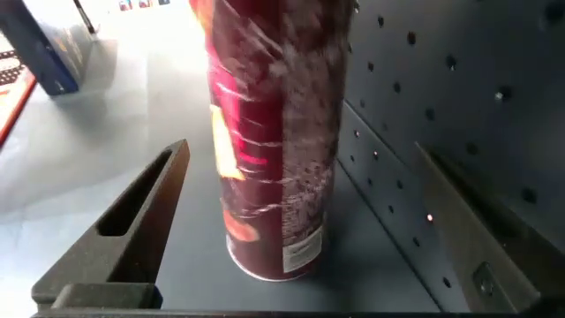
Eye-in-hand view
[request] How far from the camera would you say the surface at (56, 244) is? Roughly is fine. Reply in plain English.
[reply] Its depth is about 22 centimetres.
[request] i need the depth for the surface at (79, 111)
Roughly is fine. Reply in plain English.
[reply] Estimated at 33 centimetres.
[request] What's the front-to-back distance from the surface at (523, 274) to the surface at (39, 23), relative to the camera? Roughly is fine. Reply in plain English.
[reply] Roughly 24 centimetres farther from the camera.
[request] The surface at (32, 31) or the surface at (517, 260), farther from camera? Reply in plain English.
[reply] Probably the surface at (32, 31).
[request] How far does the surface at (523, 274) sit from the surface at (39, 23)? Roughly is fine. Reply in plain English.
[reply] That's roughly 42 centimetres.
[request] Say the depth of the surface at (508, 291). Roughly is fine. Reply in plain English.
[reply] It's roughly 7 centimetres from the lens.
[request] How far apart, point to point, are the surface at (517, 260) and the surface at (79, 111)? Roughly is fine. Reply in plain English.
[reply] Estimated: 40 centimetres.
